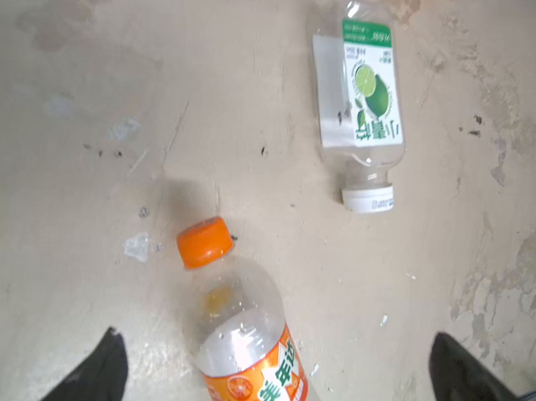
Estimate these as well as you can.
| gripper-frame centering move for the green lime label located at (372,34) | Right: 7.8cm, up: 5.1cm |
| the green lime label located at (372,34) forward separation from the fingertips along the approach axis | 21.7cm |
